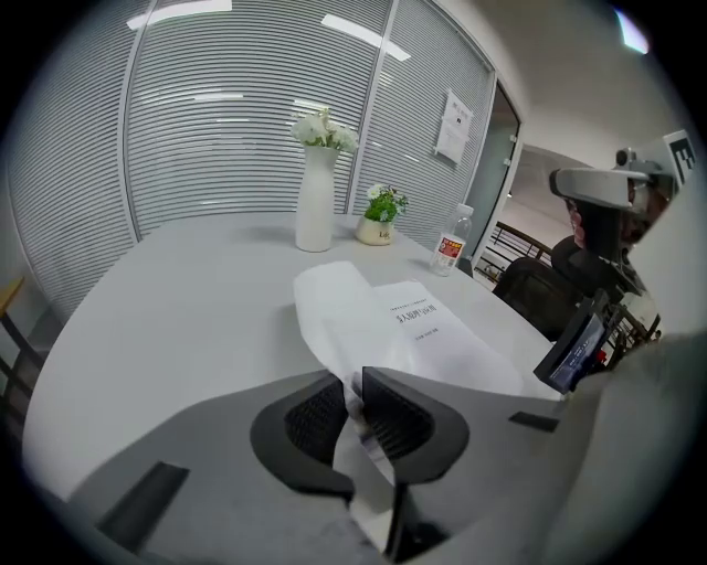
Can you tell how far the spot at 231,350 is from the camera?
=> ~0.161 metres
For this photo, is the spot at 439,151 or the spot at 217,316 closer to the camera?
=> the spot at 217,316
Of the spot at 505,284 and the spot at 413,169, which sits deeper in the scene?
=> the spot at 413,169
